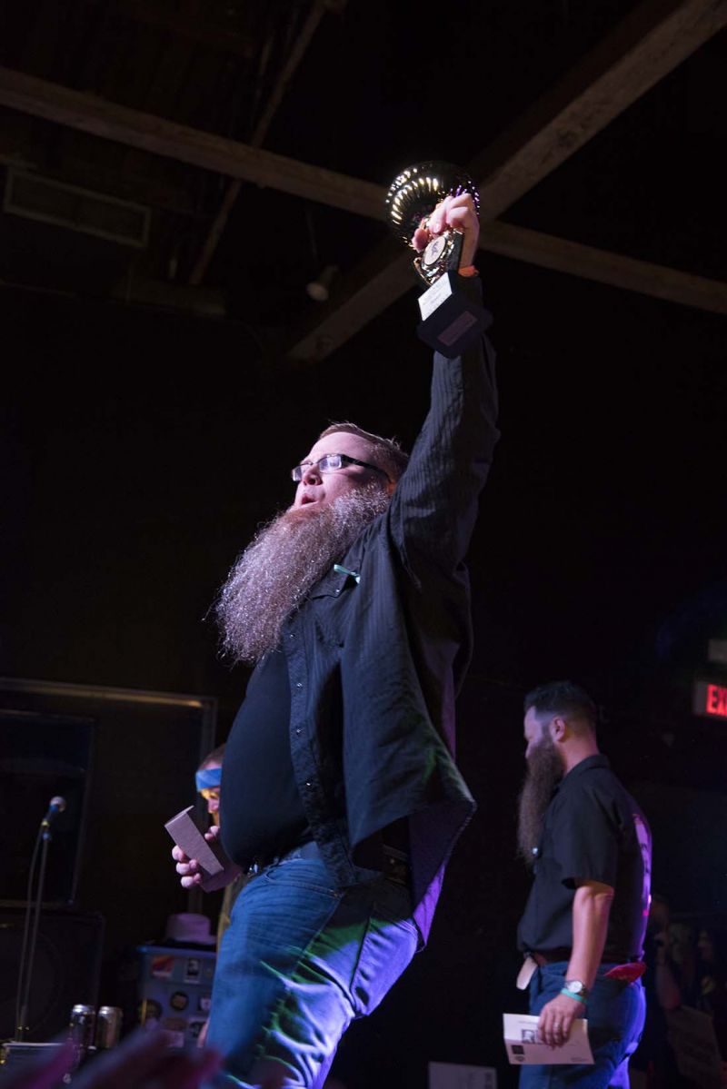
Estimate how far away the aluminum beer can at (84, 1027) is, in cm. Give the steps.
Edges: (87, 1005), (83, 1050)
Actual size parallel to the image plane ≈ 22.1 cm
Size in pixels = √((87 - 83)² + (1050 - 1005)²) = 45 px
Focal length ≈ 1080 px
Depth = focal length · actual size / size in pixels = 1080 · 22.1 / 45 = 530.4 cm
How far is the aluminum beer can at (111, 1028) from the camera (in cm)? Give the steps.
Edges: (109, 1005), (106, 1050)
Actual size parallel to the image plane ≈ 22.2 cm
Size in pixels = √((109 - 106)² + (1050 - 1005)²) = 45 px
Depth = focal length · actual size / size in pixels = 1080 · 22.2 / 45 = 532.8 cm
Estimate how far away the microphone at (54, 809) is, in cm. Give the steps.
Edges: (61, 796), (49, 827)
Actual size parallel to the image plane ≈ 17.9 cm
Size in pixels = √((61 - 49)² + (827 - 796)²) = 33 px
Depth = focal length · actual size / size in pixels = 1080 · 17.9 / 33 = 585.8 cm
